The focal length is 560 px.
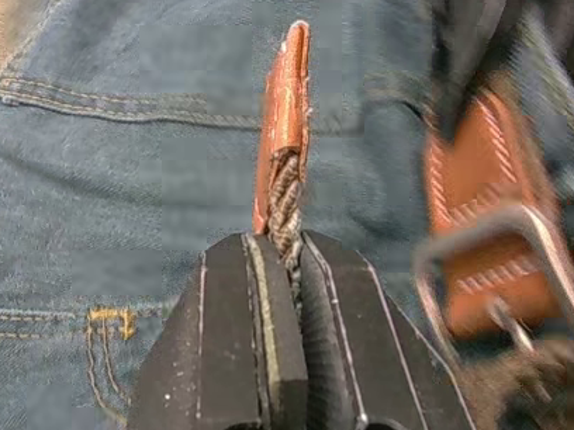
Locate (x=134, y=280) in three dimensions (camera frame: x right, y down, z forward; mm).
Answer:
(-50, 21, 177)

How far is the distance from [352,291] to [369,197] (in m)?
0.10

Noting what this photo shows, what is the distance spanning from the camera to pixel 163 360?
2.60 inches

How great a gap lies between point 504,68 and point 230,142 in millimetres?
97

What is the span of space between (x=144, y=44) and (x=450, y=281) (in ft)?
0.53

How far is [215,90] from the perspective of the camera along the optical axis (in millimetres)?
211

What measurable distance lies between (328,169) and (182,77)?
75mm

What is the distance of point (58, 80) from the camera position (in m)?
0.22

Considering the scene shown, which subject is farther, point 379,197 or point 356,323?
point 379,197

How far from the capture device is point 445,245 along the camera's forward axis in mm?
140

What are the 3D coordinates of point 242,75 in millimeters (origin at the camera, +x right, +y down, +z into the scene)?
(-18, -53, 213)

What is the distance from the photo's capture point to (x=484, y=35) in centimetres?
12.9

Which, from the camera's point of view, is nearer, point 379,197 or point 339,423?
point 339,423

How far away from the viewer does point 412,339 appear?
2.70 inches

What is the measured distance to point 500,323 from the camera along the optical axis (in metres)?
0.12

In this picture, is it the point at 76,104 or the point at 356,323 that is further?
the point at 76,104

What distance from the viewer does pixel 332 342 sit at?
0.222 ft

